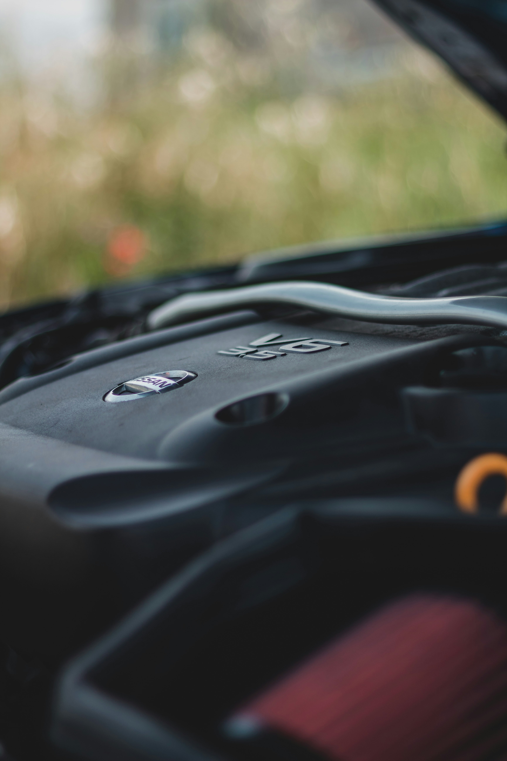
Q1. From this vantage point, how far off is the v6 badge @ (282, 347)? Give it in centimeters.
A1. 91.4 centimeters.

